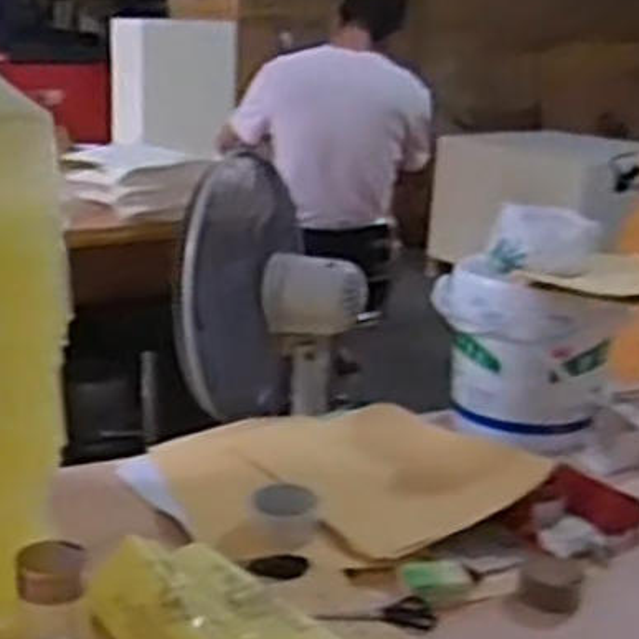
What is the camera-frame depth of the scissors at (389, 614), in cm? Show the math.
Edges: (319, 613), (435, 627)
Actual span parallel to the image plane ≈ 12.8 cm
Span in pixels = √((435 − 319)² + (627 − 613)²) = 117 px
Focal length ≈ 1120 px
Depth = focal length × actual span / span in pixels = 1120 × 12.8 / 117 = 122.5 cm
